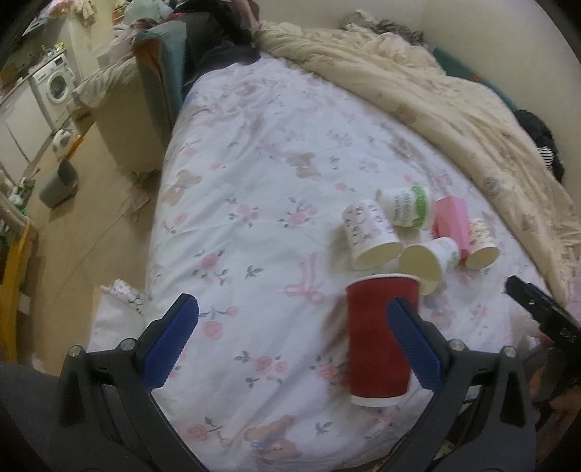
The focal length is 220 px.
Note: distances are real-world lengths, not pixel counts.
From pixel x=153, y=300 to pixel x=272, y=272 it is 14.4cm.
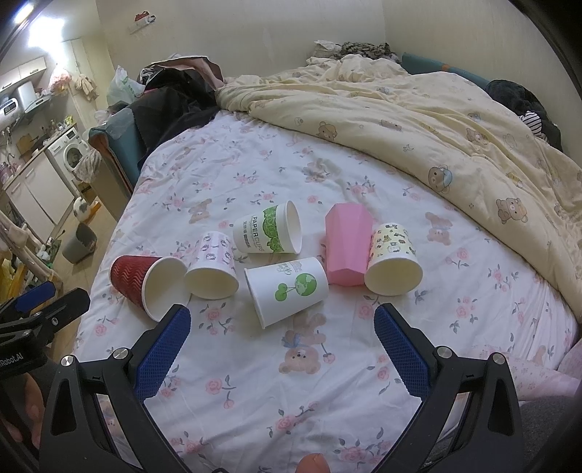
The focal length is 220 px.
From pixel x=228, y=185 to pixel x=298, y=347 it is 34.9cm.
